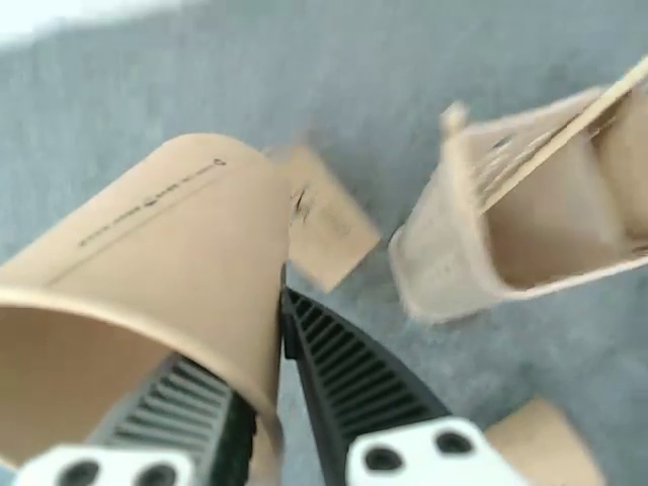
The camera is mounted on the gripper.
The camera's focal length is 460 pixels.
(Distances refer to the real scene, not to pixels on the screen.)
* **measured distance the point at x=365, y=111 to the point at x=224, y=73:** 11.8 cm.
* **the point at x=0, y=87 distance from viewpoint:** 37.4 cm.
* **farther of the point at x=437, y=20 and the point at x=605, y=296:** The point at x=437, y=20.
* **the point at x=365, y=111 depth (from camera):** 36.1 cm.
